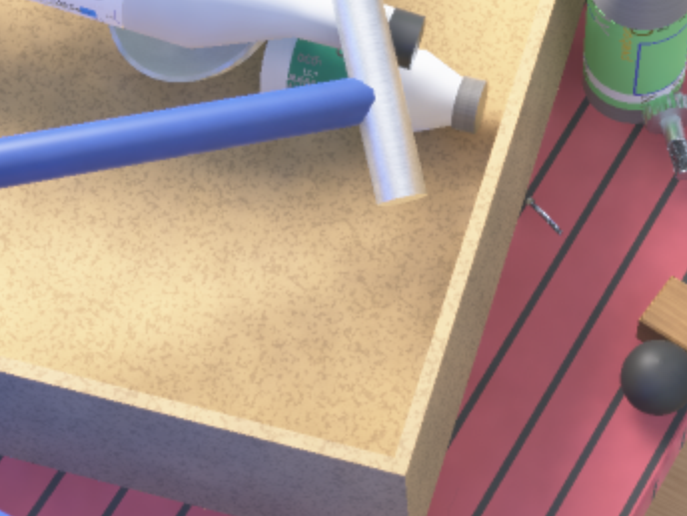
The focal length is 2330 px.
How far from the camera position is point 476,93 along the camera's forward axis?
1.27 meters

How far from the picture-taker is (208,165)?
4.271ft

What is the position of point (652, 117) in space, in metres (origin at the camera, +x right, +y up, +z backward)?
(0.170, 0.078, -1.279)

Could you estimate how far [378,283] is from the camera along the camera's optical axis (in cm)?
126.3

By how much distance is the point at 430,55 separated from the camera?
1283 millimetres

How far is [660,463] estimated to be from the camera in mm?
1210

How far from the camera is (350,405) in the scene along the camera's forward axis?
1.23 m

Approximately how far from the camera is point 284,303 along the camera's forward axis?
126.1 centimetres

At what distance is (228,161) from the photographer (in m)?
1.30

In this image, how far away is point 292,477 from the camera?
113.2 centimetres
